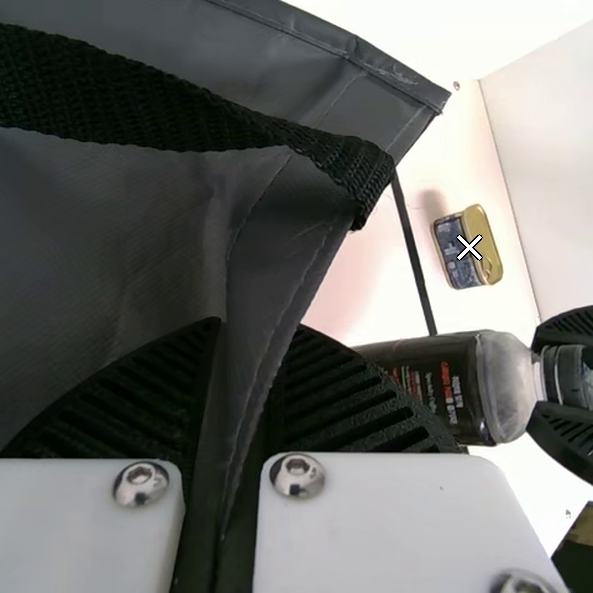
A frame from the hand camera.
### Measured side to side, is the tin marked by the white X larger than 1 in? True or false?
true

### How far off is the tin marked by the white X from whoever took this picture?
21.6 in

